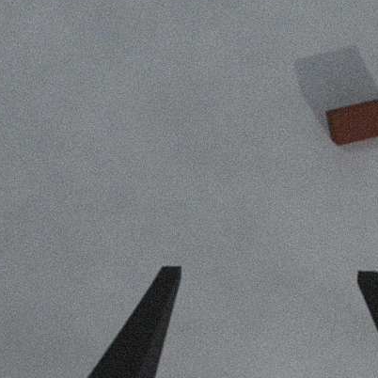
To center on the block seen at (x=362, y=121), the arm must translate right.
